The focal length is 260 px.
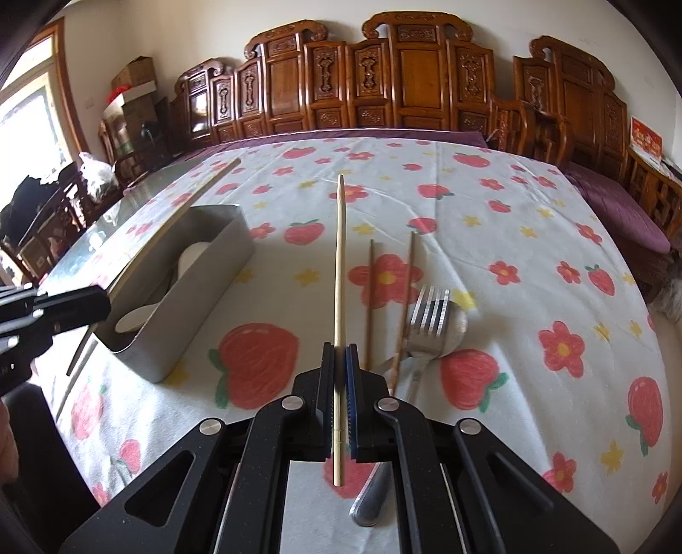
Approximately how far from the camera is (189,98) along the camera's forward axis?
1.261 metres

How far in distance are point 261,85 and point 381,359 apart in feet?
5.199

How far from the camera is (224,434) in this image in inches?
2.50

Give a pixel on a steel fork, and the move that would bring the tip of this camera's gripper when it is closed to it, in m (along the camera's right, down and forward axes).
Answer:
(426, 324), offset (0.065, -0.008, 0.061)

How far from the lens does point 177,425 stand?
0.160 m

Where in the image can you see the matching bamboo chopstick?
(339, 256)

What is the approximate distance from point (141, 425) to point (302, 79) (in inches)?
58.59

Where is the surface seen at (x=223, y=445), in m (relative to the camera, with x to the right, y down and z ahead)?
(-0.034, 0.046, 0.061)

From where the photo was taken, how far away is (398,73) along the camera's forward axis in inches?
34.92

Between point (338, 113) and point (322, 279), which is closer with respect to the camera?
point (322, 279)

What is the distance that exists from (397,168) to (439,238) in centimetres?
21.1

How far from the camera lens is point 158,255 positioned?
0.278 m

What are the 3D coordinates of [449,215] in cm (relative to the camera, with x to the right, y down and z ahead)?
(13.9, -9.1, 30.4)

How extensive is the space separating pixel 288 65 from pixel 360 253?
139.3 centimetres

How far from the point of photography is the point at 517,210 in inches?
11.93

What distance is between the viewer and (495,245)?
25.7 cm

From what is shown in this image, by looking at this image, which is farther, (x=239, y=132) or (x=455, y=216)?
(x=239, y=132)

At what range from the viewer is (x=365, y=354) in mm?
191

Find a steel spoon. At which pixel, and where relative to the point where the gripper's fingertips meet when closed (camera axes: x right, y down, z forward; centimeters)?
(456, 326), offset (8.8, -0.7, 5.6)

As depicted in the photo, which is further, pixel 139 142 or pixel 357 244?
pixel 139 142
